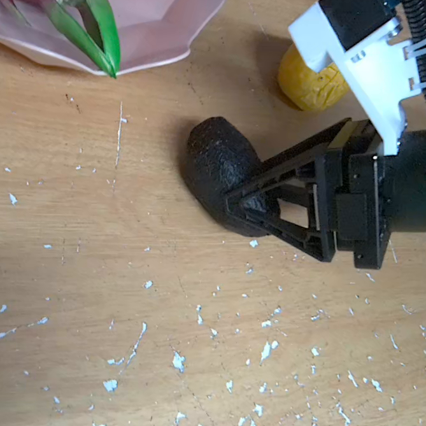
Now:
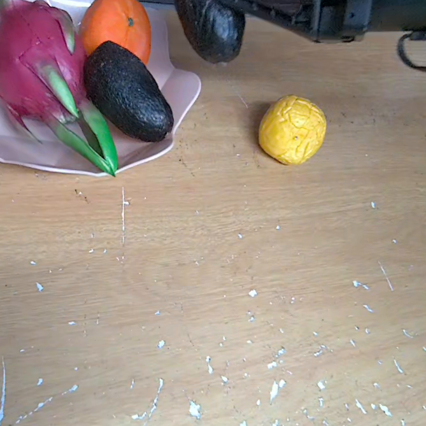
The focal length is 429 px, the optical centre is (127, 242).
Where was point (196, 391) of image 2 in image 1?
[182, 342]
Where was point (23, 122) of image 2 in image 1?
[11, 0]
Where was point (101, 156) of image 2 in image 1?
[101, 50]
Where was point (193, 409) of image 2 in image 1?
[176, 360]
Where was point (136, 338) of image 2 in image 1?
[121, 274]
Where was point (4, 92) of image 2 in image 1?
out of view
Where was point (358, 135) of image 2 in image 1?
hidden
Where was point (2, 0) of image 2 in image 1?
out of view
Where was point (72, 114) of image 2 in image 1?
out of view
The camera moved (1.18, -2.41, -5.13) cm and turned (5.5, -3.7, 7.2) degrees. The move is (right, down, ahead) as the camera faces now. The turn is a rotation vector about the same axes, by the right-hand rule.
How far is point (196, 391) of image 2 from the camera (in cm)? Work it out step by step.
In image 1: (182, 342)
Lens distortion: small, but non-square pixels can throw off triangulation
Depth by eye ≈ 33.3 cm
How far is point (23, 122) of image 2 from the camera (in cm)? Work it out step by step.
In image 1: (11, 0)
Lens distortion: small, but non-square pixels can throw off triangulation
Depth by eye ≈ 36.3 cm
